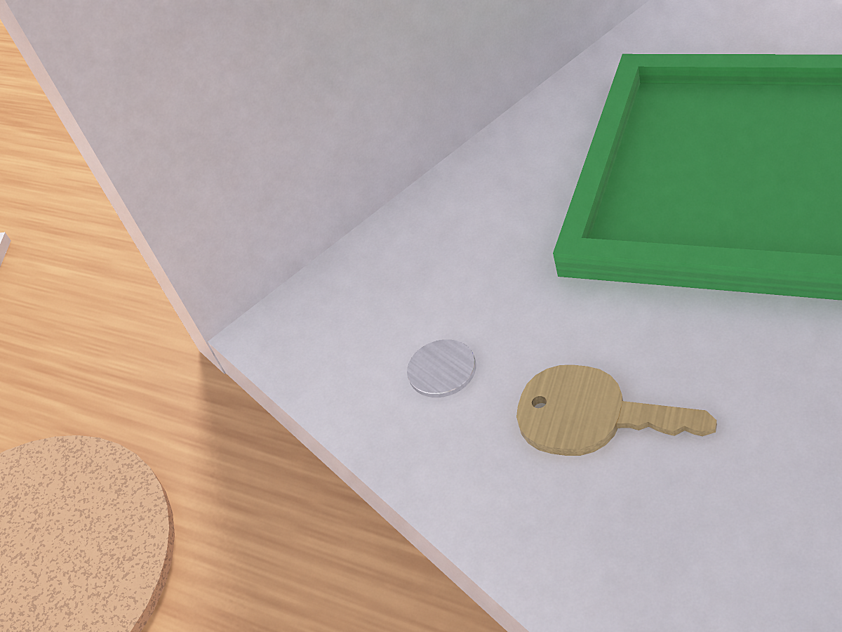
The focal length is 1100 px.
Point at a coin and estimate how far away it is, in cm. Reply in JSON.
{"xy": [441, 368], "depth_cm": 30.9}
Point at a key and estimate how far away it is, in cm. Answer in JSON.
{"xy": [593, 412], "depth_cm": 28.5}
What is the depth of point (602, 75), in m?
0.383
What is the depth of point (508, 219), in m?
0.346
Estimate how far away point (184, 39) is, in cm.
28.7
